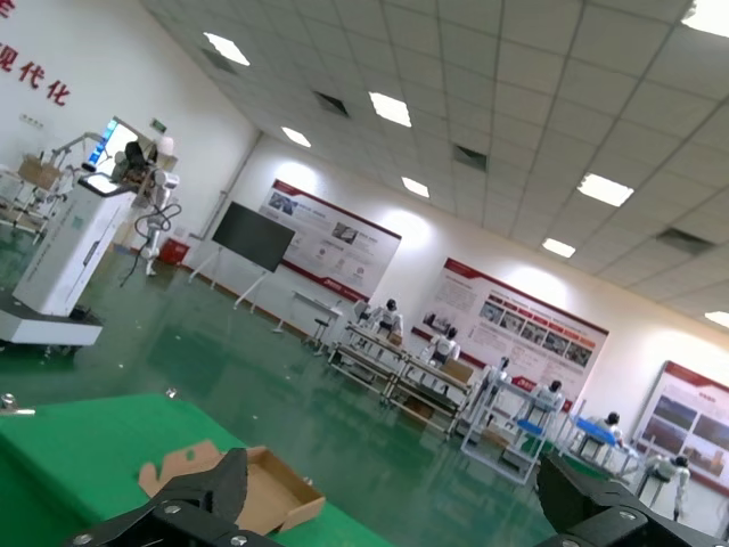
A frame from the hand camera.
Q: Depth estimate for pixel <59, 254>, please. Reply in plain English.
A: It's roughly 2.74 m from the lens.
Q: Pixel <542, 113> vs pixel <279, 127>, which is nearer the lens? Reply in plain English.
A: It looks like pixel <542, 113> is nearer.
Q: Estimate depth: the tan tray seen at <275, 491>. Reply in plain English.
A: It's about 1.15 m away.
